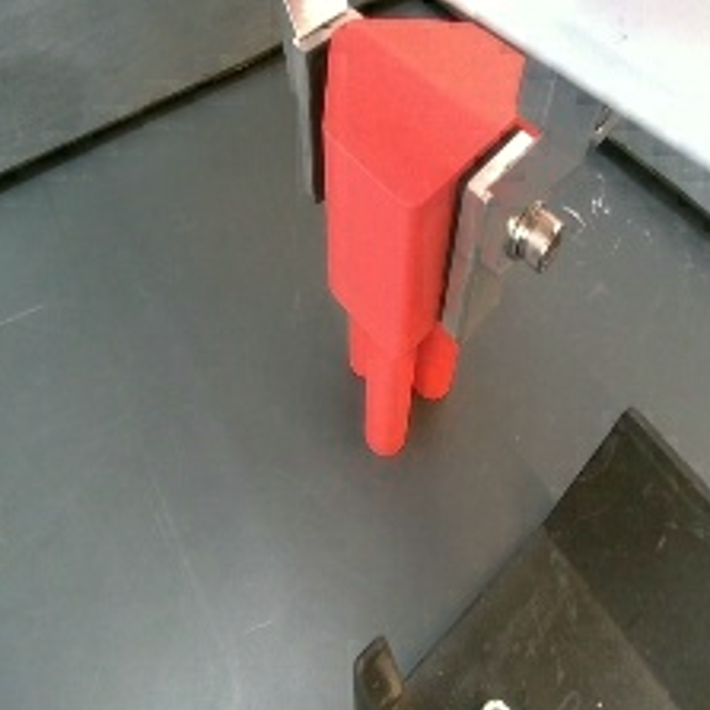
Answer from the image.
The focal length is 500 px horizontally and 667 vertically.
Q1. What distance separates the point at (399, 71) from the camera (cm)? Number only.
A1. 13.4

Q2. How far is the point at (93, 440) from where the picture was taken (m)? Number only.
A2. 0.189

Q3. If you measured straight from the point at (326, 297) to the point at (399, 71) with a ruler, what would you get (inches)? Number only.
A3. 3.8

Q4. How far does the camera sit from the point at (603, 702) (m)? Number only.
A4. 0.142

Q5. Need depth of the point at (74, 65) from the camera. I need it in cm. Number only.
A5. 25.6

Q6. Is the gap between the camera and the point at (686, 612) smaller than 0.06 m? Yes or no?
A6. No.

